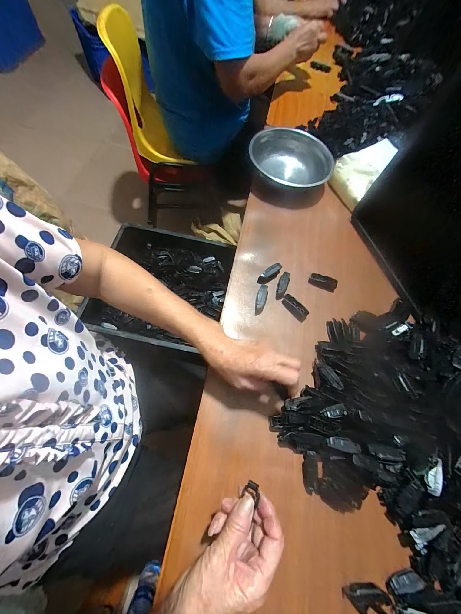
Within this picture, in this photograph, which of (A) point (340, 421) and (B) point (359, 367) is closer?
(A) point (340, 421)

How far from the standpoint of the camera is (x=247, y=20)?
57.2 cm

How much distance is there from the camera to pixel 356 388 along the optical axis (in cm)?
36.1

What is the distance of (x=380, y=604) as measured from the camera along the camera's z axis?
0.289 m

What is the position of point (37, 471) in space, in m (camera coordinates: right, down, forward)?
(-0.191, 0.163, 0.226)

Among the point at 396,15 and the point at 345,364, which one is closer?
the point at 345,364

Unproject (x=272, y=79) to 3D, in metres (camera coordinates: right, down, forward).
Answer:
(0.129, -0.695, 0.697)

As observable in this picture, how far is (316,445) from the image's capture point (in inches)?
13.01

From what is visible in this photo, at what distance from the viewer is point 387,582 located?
0.298 m

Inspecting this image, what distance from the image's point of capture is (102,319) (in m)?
0.778

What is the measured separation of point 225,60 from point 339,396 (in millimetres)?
849

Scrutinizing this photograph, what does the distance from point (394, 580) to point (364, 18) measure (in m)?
2.230

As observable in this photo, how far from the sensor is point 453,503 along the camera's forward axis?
0.319m

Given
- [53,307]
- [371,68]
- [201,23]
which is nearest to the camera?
[53,307]

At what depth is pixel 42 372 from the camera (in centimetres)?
22.8

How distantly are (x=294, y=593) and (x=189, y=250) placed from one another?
89.5cm

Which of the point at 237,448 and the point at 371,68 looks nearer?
the point at 237,448

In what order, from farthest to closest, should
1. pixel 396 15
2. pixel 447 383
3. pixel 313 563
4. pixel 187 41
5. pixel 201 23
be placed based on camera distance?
pixel 396 15, pixel 187 41, pixel 201 23, pixel 447 383, pixel 313 563

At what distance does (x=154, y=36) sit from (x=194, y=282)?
72.2 centimetres

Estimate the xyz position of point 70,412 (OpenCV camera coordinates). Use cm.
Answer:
(-17.6, 11.6, 25.1)

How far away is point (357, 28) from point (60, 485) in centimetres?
217.5

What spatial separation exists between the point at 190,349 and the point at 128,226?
0.531m

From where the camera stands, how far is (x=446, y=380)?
0.364m
